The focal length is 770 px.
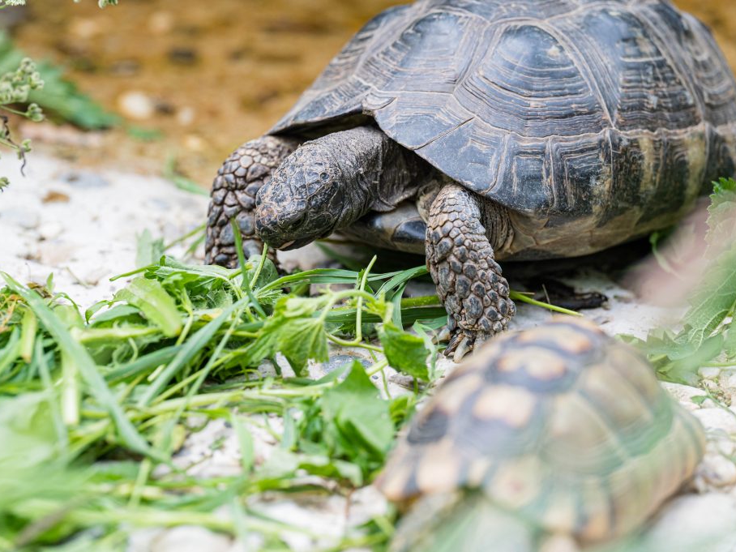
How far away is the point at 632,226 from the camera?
347 cm

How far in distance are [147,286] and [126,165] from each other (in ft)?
8.54

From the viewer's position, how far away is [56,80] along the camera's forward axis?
5.34 metres

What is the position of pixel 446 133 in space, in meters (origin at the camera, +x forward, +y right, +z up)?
(3.01, 0.31, 0.56)

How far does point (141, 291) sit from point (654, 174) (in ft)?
7.33

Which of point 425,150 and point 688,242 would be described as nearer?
point 425,150

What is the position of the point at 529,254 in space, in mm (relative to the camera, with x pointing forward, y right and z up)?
(3372, 709, 96)

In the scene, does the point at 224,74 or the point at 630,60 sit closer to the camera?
the point at 630,60

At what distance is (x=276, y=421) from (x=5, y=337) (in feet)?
2.96

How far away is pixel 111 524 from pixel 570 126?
230 cm

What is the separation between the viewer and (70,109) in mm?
5235

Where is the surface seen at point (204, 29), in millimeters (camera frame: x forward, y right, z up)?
(7388, -1582, 2387)

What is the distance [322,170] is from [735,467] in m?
1.72

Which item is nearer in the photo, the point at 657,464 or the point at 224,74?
the point at 657,464

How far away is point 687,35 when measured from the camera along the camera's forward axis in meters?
3.85

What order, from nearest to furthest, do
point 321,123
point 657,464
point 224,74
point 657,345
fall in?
point 657,464 < point 657,345 < point 321,123 < point 224,74

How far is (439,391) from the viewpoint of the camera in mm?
1967

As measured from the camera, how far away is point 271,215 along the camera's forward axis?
2.86 meters

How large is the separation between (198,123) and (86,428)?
4.22m

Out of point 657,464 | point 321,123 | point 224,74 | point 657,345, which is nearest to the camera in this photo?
point 657,464

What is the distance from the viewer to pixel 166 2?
764 centimetres

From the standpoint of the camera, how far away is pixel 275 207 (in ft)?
9.41

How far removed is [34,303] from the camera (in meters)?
2.35
